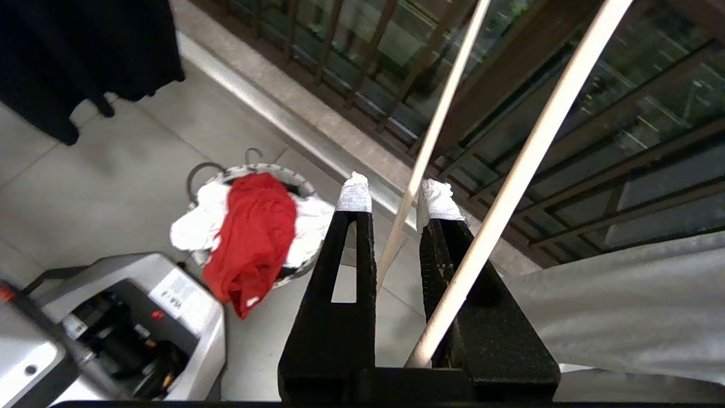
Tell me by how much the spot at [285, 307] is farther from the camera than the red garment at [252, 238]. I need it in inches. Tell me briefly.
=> 13.4 in farther.
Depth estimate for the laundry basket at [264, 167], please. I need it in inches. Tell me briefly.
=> Looks like 44.9 in.
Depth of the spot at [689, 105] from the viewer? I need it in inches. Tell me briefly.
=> I'd estimate 27.8 in.
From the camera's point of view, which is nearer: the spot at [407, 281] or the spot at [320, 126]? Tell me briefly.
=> The nearer one is the spot at [320, 126].
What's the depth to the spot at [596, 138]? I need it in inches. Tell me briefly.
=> The camera is 34.1 in from the spot at [596, 138].
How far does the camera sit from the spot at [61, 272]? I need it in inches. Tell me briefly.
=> Close to 40.9 in.
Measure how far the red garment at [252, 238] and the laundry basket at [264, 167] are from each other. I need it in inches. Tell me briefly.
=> Around 9.4 in.
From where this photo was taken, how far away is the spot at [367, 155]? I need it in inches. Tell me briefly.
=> About 52.0 in.
